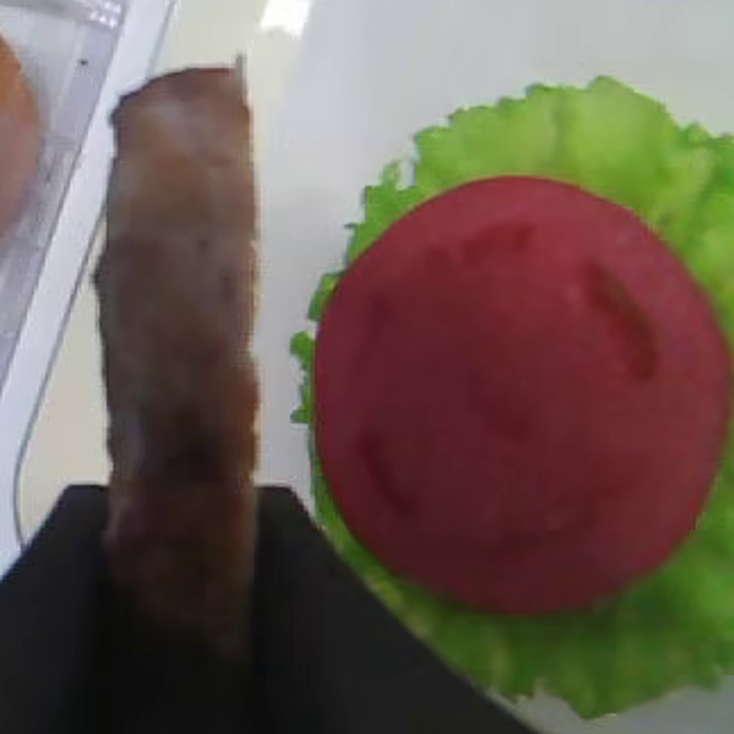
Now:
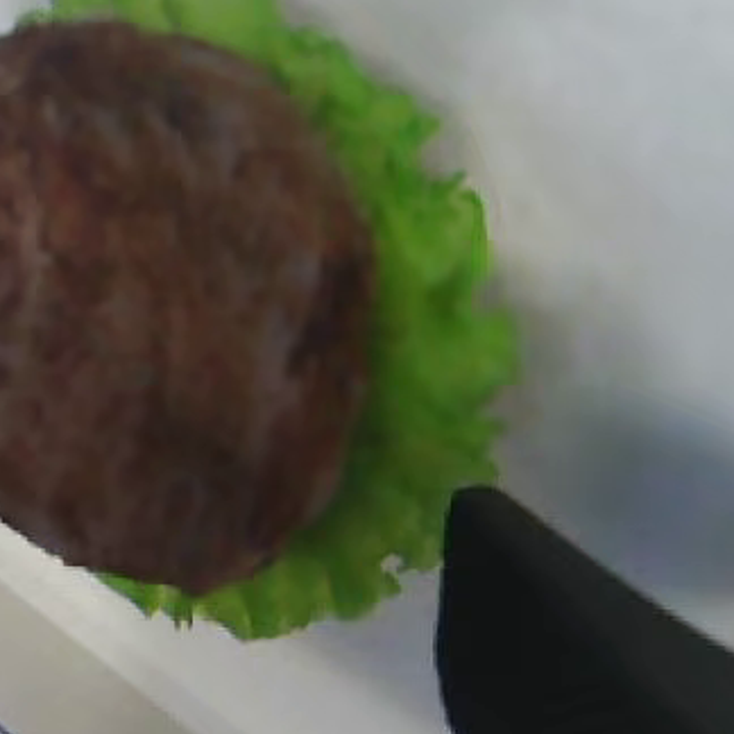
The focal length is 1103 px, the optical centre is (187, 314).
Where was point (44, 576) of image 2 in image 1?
hidden
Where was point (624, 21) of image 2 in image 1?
out of view
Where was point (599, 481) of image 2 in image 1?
out of view
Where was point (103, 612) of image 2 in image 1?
hidden
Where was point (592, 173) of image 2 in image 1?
out of view
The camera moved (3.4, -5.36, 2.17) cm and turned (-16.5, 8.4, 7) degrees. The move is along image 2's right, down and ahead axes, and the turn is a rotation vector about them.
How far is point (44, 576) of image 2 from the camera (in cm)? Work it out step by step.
Same point in image 1: hidden, so can't triangulate
Estimated depth: about 25.1 cm
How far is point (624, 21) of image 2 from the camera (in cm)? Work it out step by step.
Same point in image 1: out of view, so can't triangulate
Estimated depth: about 15.8 cm
